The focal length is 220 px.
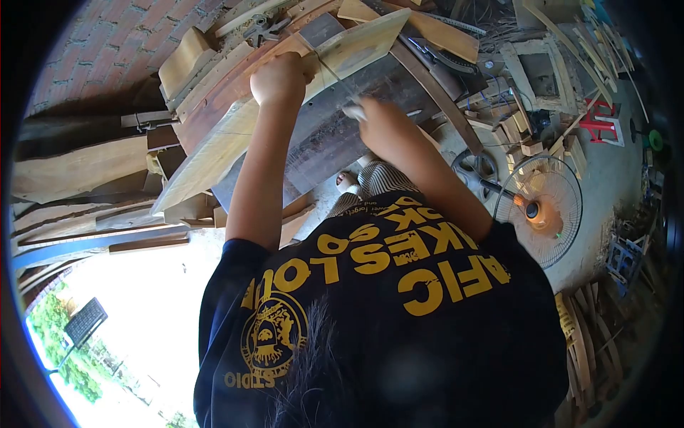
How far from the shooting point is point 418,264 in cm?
18.6

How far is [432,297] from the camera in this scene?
165 millimetres

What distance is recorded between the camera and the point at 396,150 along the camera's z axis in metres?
0.26

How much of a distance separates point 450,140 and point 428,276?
132.0 centimetres

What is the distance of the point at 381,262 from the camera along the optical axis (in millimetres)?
196

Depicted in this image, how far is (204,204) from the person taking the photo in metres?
0.94

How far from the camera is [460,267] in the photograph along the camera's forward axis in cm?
17.8

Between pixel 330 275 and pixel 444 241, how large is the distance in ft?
0.38

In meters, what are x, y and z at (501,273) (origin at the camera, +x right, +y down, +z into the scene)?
(0.160, 0.059, 0.175)

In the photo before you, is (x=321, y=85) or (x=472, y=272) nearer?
(x=472, y=272)

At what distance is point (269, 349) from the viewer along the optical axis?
0.492ft

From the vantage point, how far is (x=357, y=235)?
248mm

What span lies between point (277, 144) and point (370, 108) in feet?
0.44

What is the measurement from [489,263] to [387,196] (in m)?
0.24

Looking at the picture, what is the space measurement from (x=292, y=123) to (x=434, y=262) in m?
0.24

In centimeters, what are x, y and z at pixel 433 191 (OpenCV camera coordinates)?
(11.7, -3.0, 26.8)

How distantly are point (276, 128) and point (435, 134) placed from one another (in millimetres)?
1199

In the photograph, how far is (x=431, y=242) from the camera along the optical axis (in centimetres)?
20.0

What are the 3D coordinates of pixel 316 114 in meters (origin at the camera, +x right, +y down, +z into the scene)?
(-0.074, -0.262, 0.527)
